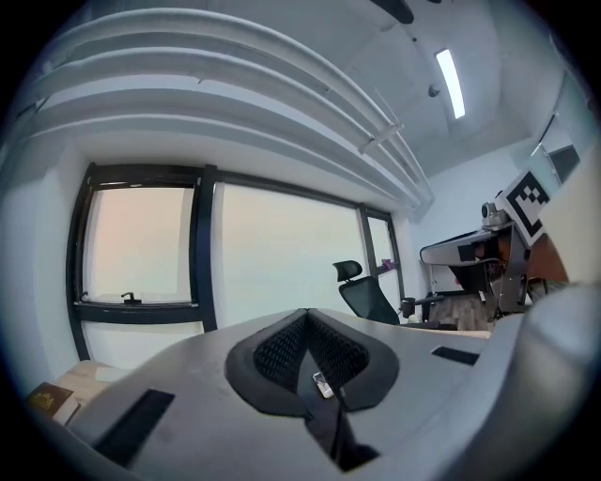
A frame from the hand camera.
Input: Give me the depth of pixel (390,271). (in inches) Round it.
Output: approx. 75in
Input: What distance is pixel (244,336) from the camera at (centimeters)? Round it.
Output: approx. 6cm
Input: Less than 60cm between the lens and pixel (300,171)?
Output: no
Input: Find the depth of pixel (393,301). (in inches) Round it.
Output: approx. 73in
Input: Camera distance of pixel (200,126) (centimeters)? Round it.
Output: approx. 53cm
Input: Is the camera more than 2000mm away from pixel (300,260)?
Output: no
